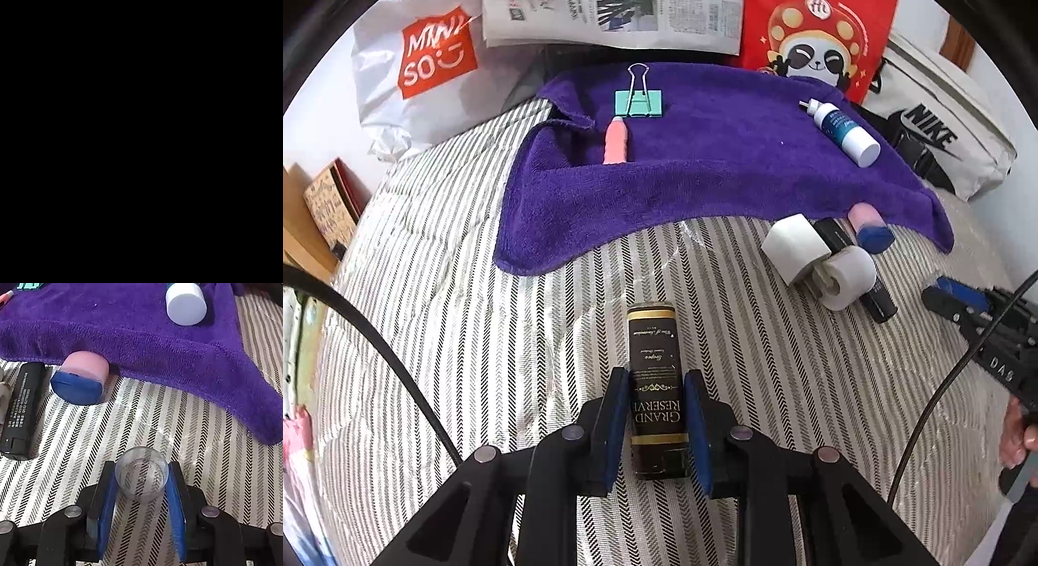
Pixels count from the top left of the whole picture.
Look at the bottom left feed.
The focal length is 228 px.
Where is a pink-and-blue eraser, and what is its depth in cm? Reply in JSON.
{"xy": [81, 377], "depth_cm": 14.4}
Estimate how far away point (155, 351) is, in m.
0.14
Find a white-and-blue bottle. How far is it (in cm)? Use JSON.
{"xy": [183, 293], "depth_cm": 17.3}
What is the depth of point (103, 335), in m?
0.14
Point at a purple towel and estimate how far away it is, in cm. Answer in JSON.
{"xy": [99, 314], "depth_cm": 21.1}
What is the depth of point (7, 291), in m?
0.26
